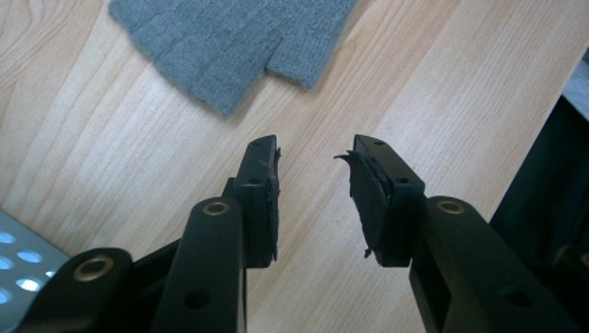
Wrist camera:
[request] Hey, which is nearer the camera, the light blue perforated basket seen at (x=14, y=255) or the surface at (x=588, y=211)?
[reply] light blue perforated basket seen at (x=14, y=255)
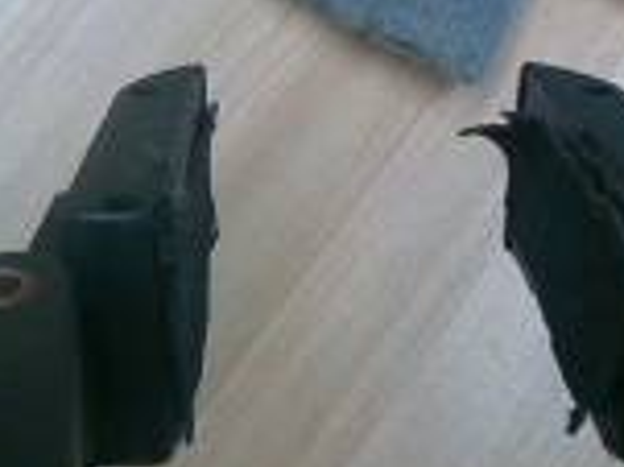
[request] Hey, which is nearer the camera, the surface at (x=163, y=382) or the surface at (x=394, y=225)?
[reply] surface at (x=163, y=382)
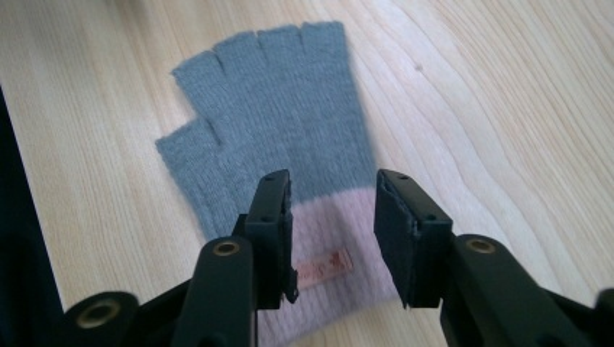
[request] Hey, which is nearer the camera, the fingerless glove seen at (x=271, y=130) or the small label seen at (x=323, y=268)?
[reply] small label
